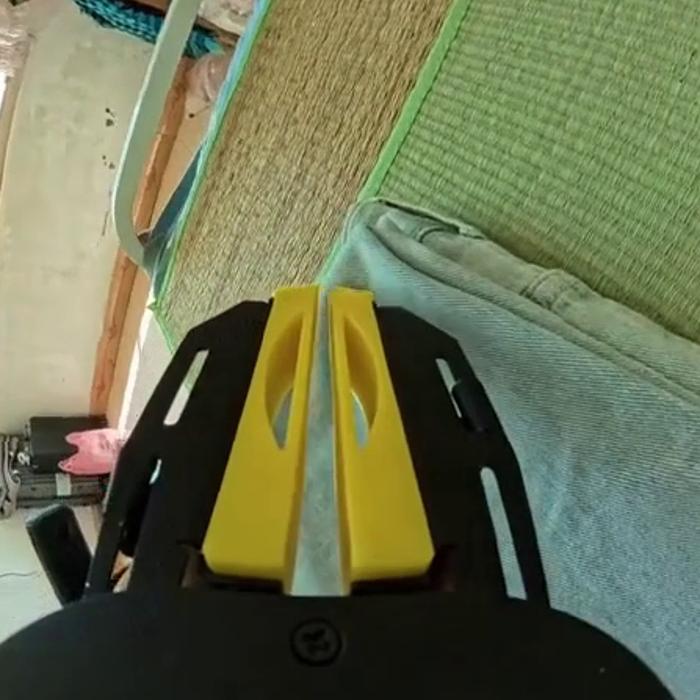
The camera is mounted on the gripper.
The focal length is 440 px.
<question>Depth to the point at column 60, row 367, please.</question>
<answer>2.77 m</answer>
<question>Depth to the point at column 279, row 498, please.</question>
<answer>0.07 m</answer>
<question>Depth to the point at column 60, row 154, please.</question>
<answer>1.94 m</answer>
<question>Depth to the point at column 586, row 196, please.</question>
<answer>0.17 m</answer>
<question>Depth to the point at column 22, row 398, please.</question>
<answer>2.73 m</answer>
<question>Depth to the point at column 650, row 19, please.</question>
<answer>0.14 m</answer>
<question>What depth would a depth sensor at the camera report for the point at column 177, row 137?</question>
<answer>2.23 m</answer>
